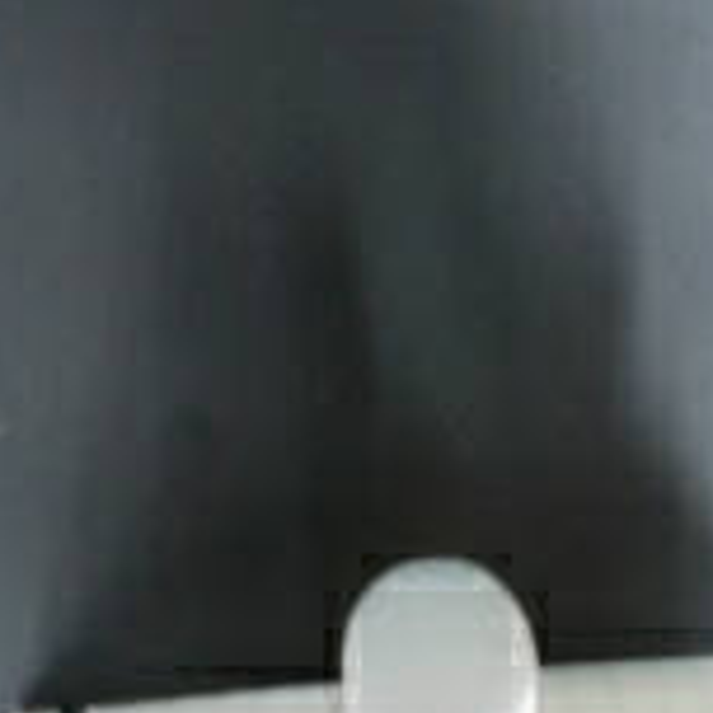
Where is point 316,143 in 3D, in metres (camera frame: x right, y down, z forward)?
(-0.005, -0.015, 0.093)

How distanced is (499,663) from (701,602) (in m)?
0.05

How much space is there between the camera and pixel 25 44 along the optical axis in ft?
0.30

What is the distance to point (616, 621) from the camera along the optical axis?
0.362ft

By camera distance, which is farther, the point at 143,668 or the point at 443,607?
the point at 143,668

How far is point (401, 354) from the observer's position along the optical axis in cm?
10.0

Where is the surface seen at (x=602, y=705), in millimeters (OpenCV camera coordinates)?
(37, 29, 107)

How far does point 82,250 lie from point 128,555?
26 mm

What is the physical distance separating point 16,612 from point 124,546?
17mm

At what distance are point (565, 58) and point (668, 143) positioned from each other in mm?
15

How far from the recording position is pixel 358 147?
0.09 metres

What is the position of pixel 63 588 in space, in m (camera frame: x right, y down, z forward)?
(-0.042, 0.019, 0.108)

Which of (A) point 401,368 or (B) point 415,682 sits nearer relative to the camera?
(B) point 415,682

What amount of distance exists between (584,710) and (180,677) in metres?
0.06

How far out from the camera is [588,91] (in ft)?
0.30

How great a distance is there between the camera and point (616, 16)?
90 millimetres

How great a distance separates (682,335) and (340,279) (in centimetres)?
4.7

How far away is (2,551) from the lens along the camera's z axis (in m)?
0.11

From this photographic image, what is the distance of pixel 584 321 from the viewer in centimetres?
9.9

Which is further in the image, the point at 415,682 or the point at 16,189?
the point at 16,189

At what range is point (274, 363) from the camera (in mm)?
100
